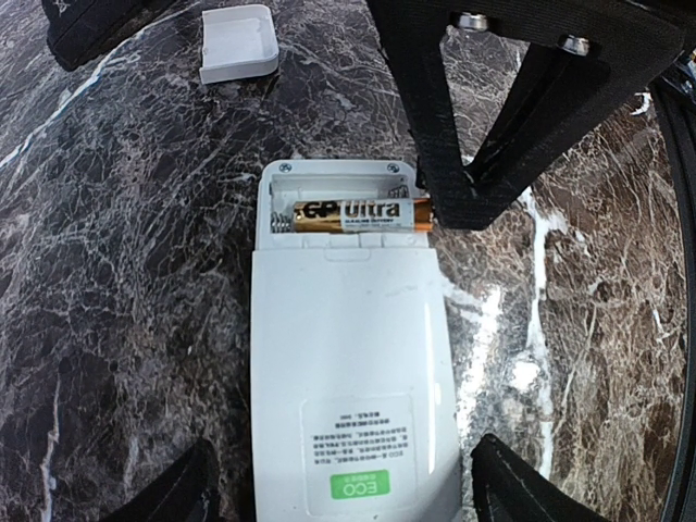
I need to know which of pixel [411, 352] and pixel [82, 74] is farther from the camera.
pixel [82, 74]
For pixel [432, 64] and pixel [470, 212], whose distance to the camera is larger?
pixel [470, 212]
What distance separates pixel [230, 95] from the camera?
149 millimetres
